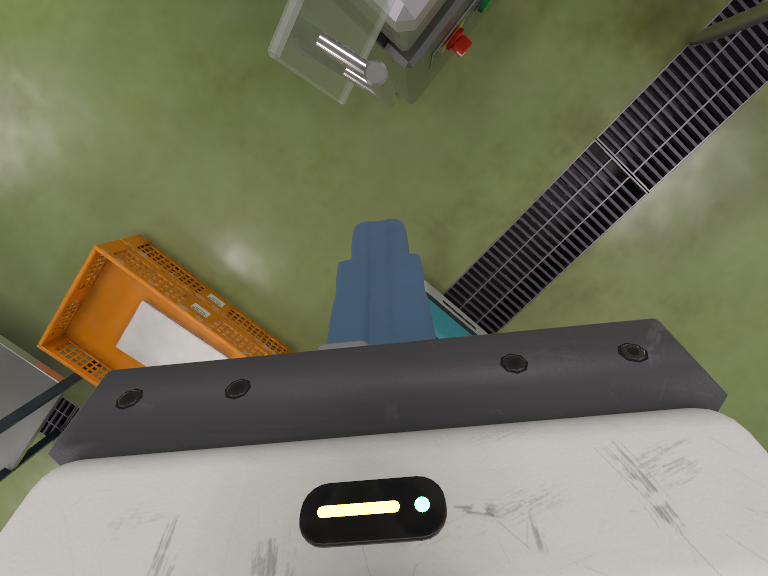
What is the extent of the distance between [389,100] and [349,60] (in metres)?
0.059

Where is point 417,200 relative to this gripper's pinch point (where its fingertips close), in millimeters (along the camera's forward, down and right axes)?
(1100, -260, 108)

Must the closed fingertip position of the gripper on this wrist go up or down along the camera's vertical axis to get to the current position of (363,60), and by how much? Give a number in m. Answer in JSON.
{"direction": "up", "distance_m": 0.097}

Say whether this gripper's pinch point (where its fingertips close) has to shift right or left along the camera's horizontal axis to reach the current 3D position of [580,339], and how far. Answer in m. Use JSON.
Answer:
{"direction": "right", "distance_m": 0.038}

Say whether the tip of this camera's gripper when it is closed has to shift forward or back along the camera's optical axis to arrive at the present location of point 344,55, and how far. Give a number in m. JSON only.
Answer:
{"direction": "forward", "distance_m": 0.038}

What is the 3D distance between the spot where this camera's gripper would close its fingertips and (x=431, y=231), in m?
1.151

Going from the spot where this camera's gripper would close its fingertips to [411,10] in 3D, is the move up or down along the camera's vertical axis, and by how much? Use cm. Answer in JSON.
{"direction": "up", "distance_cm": 21.5}

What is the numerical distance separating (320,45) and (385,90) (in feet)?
0.131

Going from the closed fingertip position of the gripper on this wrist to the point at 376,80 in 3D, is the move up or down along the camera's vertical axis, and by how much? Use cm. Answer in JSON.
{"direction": "up", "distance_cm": 8.4}

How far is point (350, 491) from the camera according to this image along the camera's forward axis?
2.11 inches

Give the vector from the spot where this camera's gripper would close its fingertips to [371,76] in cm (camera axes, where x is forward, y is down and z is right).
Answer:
(3.3, -8.6, -0.5)

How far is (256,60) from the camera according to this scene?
1.170 metres

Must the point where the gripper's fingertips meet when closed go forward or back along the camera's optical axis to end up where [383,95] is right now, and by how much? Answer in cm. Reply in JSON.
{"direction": "forward", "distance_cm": 6.7}

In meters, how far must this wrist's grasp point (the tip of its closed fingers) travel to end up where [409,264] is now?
0.040

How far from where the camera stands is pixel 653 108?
126.3 centimetres

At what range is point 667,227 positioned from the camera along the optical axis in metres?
1.231

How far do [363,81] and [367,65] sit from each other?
0.089 metres

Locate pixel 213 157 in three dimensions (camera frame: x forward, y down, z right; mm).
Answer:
(1268, -417, -545)

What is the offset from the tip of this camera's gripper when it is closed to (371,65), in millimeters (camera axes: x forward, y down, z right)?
(32, -90, -5)

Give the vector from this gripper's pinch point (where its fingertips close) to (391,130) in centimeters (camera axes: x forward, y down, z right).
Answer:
(104.0, -45.9, 2.4)
